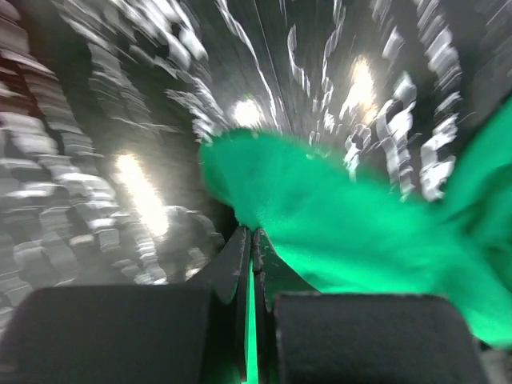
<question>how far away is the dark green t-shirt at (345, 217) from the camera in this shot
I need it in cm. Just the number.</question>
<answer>26.1</answer>
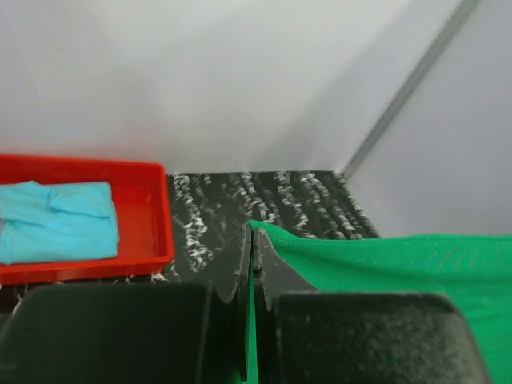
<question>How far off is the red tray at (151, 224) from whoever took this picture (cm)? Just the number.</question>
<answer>76.1</answer>
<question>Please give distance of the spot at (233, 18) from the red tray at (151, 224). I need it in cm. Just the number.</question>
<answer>49.7</answer>
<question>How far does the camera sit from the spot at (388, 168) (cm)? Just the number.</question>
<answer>105.7</answer>
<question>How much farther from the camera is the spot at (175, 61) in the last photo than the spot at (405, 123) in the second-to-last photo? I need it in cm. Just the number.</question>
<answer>40.2</answer>
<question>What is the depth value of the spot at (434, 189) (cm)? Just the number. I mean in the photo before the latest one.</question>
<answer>27.9</answer>
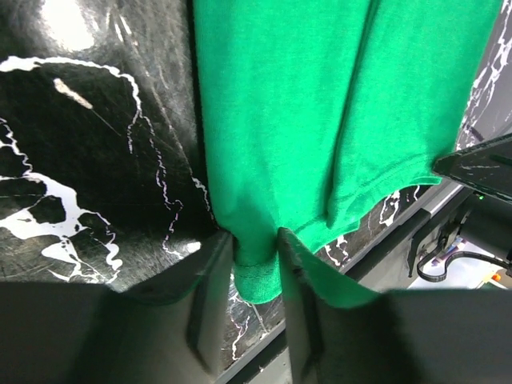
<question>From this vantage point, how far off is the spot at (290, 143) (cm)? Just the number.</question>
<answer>14.2</answer>
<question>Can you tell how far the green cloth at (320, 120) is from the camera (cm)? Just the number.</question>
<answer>14.8</answer>
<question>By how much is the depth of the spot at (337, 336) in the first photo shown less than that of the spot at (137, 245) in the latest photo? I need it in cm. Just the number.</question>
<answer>9.4</answer>
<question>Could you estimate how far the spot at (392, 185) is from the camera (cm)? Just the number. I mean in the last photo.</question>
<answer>20.8</answer>
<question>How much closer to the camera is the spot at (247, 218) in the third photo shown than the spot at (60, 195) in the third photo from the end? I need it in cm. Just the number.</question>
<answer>8.9</answer>
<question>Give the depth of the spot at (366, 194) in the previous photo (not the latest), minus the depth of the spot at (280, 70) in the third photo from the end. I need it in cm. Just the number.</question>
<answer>91.8</answer>
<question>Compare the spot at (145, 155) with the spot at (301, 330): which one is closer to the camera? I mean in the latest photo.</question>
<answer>spot at (301, 330)</answer>
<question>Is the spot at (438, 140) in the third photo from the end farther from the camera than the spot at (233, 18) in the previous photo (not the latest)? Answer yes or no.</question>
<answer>No</answer>
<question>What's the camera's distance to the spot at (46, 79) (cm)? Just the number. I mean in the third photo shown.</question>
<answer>8.3</answer>
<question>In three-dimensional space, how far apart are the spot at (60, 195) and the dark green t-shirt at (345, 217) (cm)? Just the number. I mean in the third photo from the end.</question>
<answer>22.1</answer>
